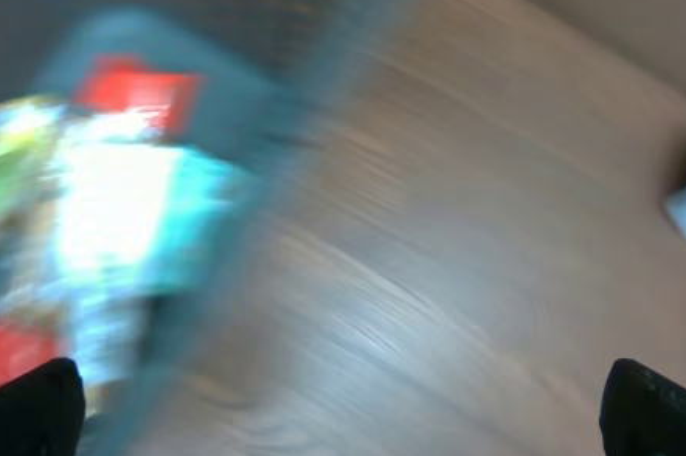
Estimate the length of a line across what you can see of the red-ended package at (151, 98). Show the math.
Actual size ≈ 9.2 cm
Edge pixels: (90, 77), (187, 110)
Size in the image = √((187 - 90)² + (110 - 77)²) = 102 px
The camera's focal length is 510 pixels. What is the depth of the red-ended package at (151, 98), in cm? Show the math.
Distance = focal length · actual size / size in the image = 510 · 9.2 / 102 = 46.0 cm
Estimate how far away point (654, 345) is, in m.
0.517
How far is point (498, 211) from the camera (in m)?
0.528
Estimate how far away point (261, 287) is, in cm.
47.7
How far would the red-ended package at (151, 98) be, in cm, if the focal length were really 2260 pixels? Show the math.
Distance = focal length · actual size / size in the image = 2260 · 9.2 / 102 = 203.8 cm
